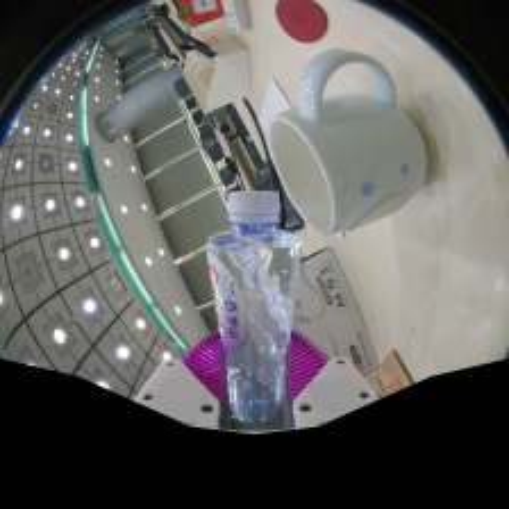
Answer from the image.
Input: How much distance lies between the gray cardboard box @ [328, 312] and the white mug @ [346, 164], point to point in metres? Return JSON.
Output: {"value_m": 0.349}
